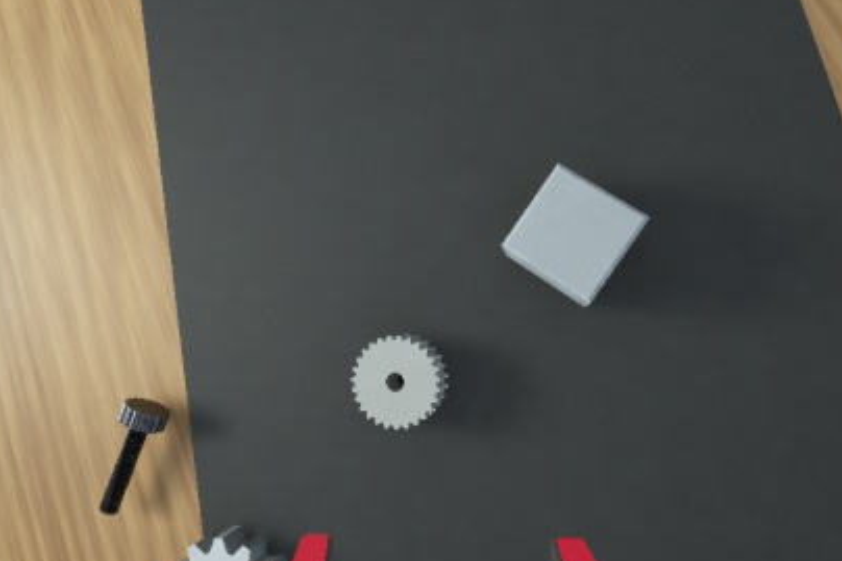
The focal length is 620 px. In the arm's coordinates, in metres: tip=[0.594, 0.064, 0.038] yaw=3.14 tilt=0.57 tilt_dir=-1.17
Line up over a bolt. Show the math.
Bolt: at (140, 422)
Where the gripper would land: (489, 442)
Gap right in the picture ≈ -0.136 m
Gap up in the picture ≈ 0.004 m
Picture right, in the arm's axes = (cos(yaw), sin(yaw)) = (cos(3.14), sin(3.14)) = (-1.000, 0.002)
Picture up, in the arm's axes = (-sin(yaw), cos(yaw)) = (-0.002, -1.000)
Move = gap right × picture right + gap up × picture up = -0.136 × (-1.000, 0.002) + 0.004 × (-0.002, -1.000) = (0.136, -0.004) m
Target = tip + move = (0.594, 0.064) + (0.136, -0.004) = (0.730, 0.060) m
Length of the move = √(0.136² + (-0.004)²) = 0.136 m
Lined up to begin with (within 0.02 m)? 0.136 ≥ 0.02, so no
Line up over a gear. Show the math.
Gear: at (386, 384)
Where the gripper would land: (489, 442)
Gap right in the picture ≈ -0.035 m
Gap up in the picture ≈ 0.021 m
Picture right, in the arm's axes = (cos(yaw), sin(yaw)) = (cos(3.14), sin(3.14)) = (-1.000, 0.002)
Picture up, in the arm's axes = (-sin(yaw), cos(yaw)) = (-0.002, -1.000)
Move = gap right × picture right + gap up × picture up = -0.035 × (-1.000, 0.002) + 0.021 × (-0.002, -1.000) = (0.035, -0.021) m
Target = tip + move = (0.594, 0.064) + (0.035, -0.021) = (0.629, 0.043) m
Length of the move = √(0.035² + (-0.021)²) = 0.041 m
Lined up to begin with (within 0.02 m)? 0.041 ≥ 0.02, so no
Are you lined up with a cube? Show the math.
Cube: at (574, 234)
Where the gripper would land: (489, 442)
Gap right in the picture ≈ 0.031 m
Gap up in the picture ≈ 0.072 m
Picture right, in the arm's axes = (cos(yaw), sin(yaw)) = (cos(3.14), sin(3.14)) = (-1.000, 0.002)
Picture up, in the arm's axes = (-sin(yaw), cos(yaw)) = (-0.002, -1.000)
Move = gap right × picture right + gap up × picture up = 0.031 × (-1.000, 0.002) + 0.072 × (-0.002, -1.000) = (-0.031, -0.072) m
Target = tip + move = (0.594, 0.064) + (-0.031, -0.072) = (0.563, -0.008) m
Length of the move = √((-0.031)² + (-0.072)²) = 0.078 m
Lined up (within 0.02 m)? 0.078 ≥ 0.02, so no
